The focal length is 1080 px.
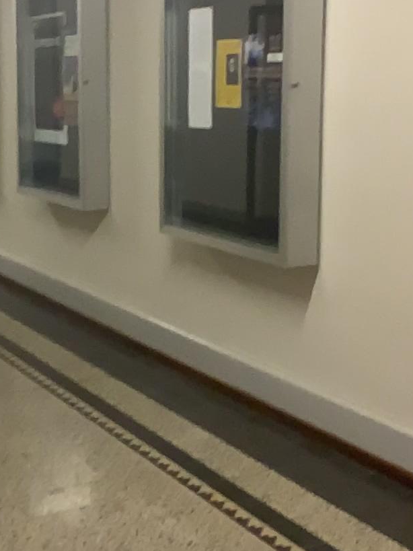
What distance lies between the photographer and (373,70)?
4093 millimetres

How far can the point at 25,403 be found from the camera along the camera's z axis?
496 cm

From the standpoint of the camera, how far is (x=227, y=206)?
4.89m

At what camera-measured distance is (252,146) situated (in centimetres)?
470

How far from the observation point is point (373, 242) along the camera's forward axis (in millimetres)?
4203

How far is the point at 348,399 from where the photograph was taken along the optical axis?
4413mm

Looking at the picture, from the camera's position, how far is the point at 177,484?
4012 mm

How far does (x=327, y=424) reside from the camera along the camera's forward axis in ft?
14.8
